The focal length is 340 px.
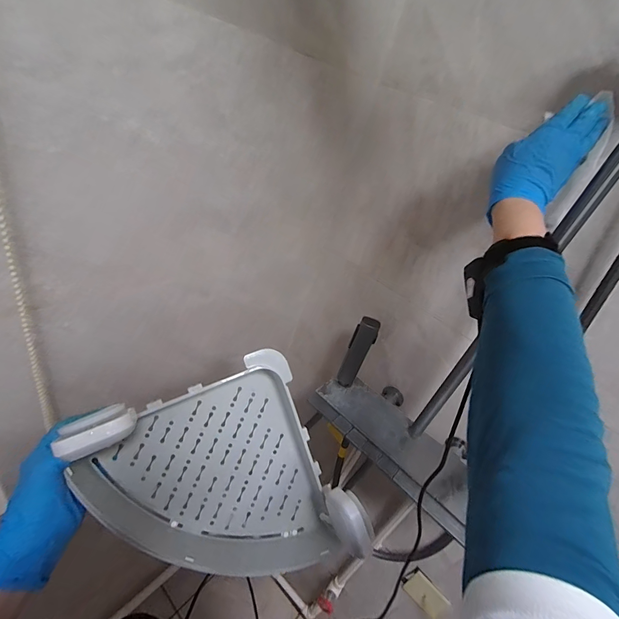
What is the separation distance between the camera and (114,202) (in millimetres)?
373

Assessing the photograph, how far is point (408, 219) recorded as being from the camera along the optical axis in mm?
599

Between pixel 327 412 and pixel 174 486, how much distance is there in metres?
0.276

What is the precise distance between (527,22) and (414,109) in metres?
0.160

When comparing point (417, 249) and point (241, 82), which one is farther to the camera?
point (417, 249)

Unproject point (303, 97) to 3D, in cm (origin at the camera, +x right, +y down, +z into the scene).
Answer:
(-0.9, -29.5, 47.6)

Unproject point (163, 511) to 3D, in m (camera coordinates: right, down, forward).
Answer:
(-0.175, 0.243, 0.411)

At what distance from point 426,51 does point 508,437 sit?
547mm

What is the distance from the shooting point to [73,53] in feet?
0.916

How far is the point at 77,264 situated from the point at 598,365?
66.6 centimetres

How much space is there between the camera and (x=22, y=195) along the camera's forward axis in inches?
12.00

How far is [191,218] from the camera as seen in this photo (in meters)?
0.452

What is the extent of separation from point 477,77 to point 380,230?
0.852 ft

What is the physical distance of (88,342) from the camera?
1.454 ft

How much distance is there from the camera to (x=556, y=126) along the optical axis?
369 mm

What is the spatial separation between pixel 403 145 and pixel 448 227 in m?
0.154

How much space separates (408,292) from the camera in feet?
2.084

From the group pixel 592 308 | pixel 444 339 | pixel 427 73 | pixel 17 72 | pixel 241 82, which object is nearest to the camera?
pixel 17 72

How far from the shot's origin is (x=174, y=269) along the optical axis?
480 millimetres

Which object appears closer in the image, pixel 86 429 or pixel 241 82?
pixel 86 429

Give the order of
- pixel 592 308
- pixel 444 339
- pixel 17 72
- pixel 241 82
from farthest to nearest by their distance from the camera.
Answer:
pixel 444 339 > pixel 592 308 > pixel 241 82 > pixel 17 72

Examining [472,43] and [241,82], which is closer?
[241,82]

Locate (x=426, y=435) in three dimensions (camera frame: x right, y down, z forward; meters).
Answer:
(0.214, 0.230, 0.624)
